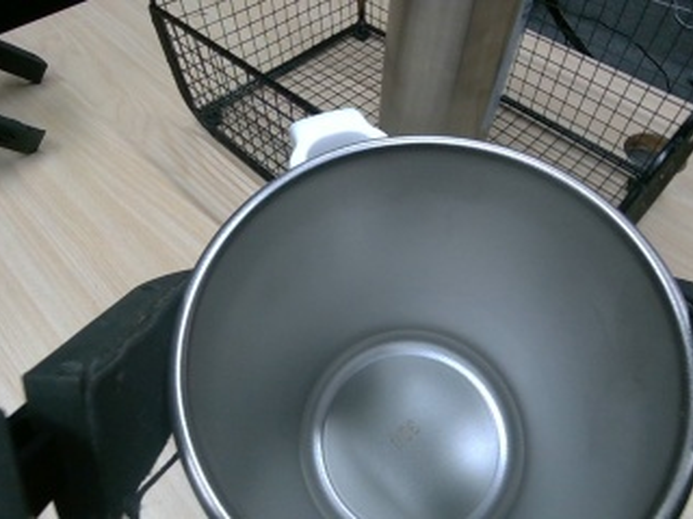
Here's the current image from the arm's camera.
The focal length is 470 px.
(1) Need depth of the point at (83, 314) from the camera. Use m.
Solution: About 0.306m.
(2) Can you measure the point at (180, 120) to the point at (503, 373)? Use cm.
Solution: About 38.1cm.
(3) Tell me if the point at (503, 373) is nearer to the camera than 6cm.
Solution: Nope.
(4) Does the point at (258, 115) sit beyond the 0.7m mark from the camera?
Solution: Nope.
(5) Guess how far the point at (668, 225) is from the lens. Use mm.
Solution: About 323mm.
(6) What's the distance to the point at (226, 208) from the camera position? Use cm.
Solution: About 34.9cm.
